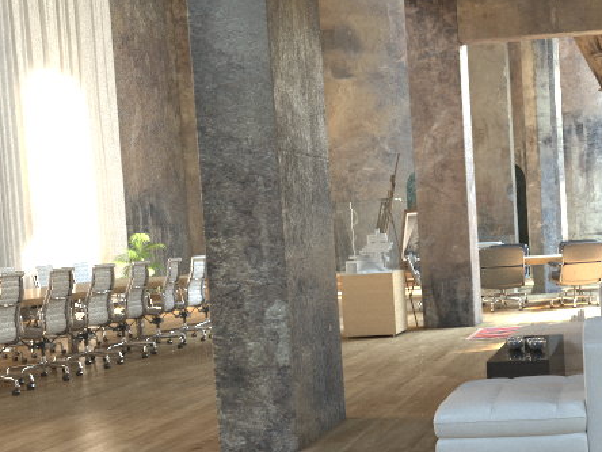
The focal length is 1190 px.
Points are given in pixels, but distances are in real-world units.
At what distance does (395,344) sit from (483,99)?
9.32 metres

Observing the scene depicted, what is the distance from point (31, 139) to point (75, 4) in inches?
137

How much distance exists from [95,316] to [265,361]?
5.83m

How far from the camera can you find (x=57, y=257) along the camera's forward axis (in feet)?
73.4

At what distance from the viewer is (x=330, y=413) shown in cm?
716

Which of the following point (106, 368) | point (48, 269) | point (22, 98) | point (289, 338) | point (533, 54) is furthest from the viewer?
point (22, 98)

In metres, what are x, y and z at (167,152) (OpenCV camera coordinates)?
(-3.03, -1.66, 28.38)

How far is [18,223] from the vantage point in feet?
69.3

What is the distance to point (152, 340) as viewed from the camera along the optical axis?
1420 cm

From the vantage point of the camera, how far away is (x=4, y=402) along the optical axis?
975 centimetres

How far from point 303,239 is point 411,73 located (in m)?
7.56

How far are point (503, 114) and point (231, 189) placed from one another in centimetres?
1474

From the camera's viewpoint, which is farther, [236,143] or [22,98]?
[22,98]

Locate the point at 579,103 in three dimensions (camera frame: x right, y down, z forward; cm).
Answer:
(627, -276, 2660)

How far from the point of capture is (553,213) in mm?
19722

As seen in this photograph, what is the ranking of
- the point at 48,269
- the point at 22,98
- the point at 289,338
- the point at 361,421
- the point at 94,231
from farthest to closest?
the point at 94,231, the point at 22,98, the point at 48,269, the point at 361,421, the point at 289,338

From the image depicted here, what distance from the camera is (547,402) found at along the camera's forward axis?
5207mm

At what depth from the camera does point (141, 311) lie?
43.1 ft

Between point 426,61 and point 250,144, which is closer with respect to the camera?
point 250,144

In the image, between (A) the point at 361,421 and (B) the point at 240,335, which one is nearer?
(B) the point at 240,335

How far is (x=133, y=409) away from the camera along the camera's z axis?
875cm

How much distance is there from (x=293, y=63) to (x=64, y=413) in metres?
3.40

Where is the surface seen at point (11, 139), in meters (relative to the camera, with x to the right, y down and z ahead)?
(-4.84, -1.43, 21.14)
